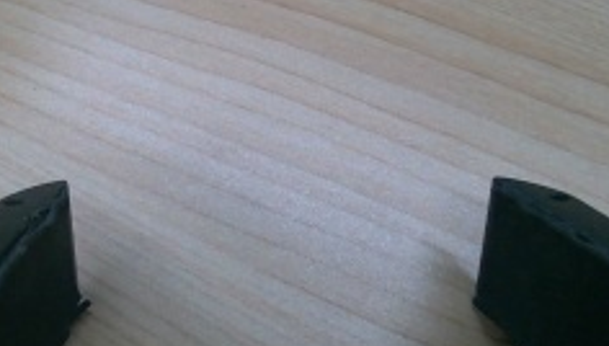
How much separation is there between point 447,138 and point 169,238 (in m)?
0.062

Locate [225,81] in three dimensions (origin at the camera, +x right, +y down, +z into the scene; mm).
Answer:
(-18, -21, 125)

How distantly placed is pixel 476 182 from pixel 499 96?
24mm

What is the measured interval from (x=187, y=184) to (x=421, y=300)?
0.049m

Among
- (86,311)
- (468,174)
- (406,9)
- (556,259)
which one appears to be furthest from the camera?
(406,9)

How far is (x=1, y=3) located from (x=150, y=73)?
0.147ft

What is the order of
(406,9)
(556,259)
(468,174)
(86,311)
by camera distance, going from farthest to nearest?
(406,9), (468,174), (86,311), (556,259)

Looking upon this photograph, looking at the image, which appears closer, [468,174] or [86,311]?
[86,311]

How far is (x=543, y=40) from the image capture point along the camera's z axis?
0.140m

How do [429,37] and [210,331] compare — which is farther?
[429,37]

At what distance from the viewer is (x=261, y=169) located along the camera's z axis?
114 millimetres

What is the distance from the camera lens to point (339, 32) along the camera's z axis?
13.6cm

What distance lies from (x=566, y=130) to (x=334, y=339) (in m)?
0.069

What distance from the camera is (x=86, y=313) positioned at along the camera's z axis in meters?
0.096

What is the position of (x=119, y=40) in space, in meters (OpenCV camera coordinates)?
(-0.044, -0.031, 0.128)

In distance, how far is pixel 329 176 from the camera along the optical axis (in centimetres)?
11.5

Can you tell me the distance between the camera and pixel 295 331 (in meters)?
0.099

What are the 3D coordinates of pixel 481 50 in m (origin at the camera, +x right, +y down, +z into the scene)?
(0.041, -0.029, 0.137)

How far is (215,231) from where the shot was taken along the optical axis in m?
0.107

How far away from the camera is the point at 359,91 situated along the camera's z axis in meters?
0.127

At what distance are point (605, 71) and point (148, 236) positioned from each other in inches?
4.29

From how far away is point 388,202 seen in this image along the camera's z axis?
4.48 inches

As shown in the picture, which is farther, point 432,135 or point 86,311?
point 432,135
